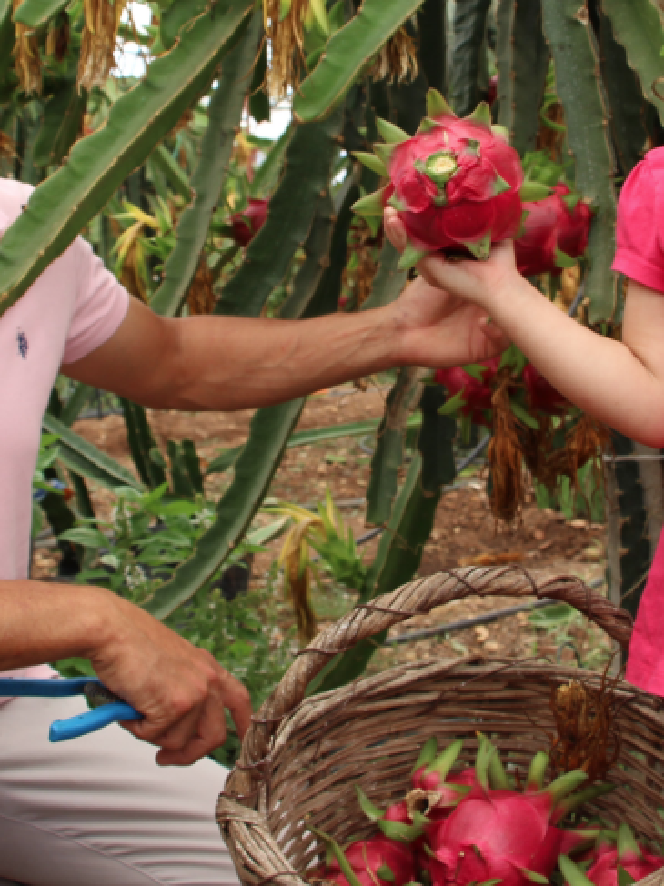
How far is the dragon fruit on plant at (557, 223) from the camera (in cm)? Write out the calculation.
Edge pixels: (556, 185), (556, 272)
Real span ≈ 7.8 cm
Apparent span = 272 - 185 = 87 px
Focal length ≈ 1370 px
Distance = focal length · real span / apparent span = 1370 · 7.8 / 87 = 122.8 cm
